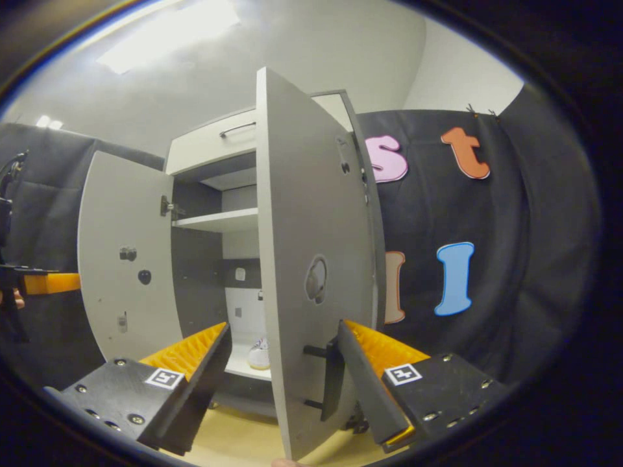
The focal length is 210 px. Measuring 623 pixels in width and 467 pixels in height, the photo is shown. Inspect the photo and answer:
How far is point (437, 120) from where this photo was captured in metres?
0.699

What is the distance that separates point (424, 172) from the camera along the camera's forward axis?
688mm

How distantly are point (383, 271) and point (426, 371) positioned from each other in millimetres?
299

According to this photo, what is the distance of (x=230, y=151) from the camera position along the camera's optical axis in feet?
1.464

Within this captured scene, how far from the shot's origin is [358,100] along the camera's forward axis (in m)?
1.924

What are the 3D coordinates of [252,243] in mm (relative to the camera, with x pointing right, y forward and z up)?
(-212, 724, -41)

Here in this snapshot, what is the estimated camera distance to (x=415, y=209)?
68.2 cm

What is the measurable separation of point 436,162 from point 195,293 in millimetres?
1013

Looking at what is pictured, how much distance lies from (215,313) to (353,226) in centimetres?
61.1

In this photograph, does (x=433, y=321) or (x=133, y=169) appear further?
(x=433, y=321)

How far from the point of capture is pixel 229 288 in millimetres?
716

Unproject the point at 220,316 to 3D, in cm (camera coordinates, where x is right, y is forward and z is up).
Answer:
(-32.2, 65.0, -34.5)

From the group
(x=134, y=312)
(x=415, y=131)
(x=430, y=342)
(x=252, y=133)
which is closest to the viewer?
(x=134, y=312)

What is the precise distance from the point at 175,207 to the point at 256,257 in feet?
1.116

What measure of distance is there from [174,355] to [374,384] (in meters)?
0.106

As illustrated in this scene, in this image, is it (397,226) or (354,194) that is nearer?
(354,194)

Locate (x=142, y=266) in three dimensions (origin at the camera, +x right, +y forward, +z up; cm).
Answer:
(-38.9, 36.5, -8.6)

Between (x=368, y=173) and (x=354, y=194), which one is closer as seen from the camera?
(x=354, y=194)

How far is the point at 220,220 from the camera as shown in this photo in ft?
1.562

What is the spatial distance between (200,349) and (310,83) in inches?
93.65

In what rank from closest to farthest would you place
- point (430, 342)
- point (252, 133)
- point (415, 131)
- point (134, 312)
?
point (134, 312) < point (252, 133) < point (430, 342) < point (415, 131)

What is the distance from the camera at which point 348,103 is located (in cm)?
41.0

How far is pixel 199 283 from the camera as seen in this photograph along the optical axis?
57.4cm
